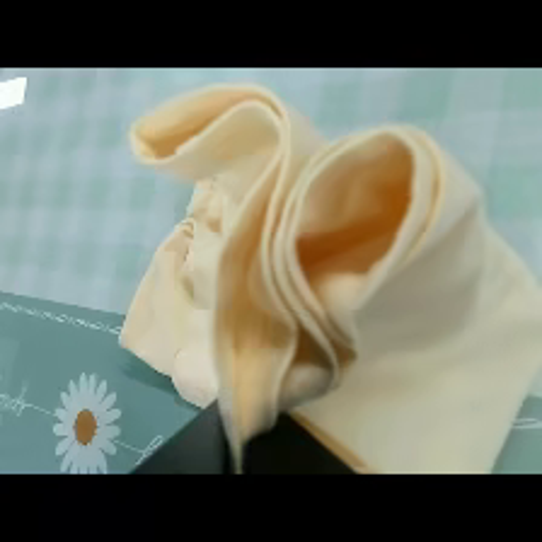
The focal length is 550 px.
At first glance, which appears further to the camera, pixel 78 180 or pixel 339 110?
pixel 78 180

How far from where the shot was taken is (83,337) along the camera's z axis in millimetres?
644

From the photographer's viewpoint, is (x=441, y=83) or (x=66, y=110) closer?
(x=441, y=83)

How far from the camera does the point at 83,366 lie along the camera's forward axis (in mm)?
638

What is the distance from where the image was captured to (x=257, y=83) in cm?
52.8

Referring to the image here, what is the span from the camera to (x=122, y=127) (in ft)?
2.12

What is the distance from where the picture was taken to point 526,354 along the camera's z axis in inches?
14.05

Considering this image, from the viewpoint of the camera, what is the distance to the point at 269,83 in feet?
1.71

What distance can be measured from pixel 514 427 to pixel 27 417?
552 mm

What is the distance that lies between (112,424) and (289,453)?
48.7 cm

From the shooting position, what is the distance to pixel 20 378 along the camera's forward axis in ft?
2.32

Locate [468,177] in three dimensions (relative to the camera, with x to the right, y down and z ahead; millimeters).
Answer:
(157, -83, 374)

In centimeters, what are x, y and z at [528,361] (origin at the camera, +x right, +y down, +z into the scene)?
(18.8, 3.9, 35.7)

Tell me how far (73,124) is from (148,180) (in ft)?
0.57

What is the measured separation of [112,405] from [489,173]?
42.7cm

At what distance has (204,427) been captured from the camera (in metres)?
0.16

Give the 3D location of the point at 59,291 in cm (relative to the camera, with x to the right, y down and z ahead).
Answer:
(-21.5, -1.2, 68.1)

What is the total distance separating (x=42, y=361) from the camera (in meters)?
0.69

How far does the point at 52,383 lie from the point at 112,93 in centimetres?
35.7

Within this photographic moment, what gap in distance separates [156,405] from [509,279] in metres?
0.35

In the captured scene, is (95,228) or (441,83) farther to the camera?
(95,228)
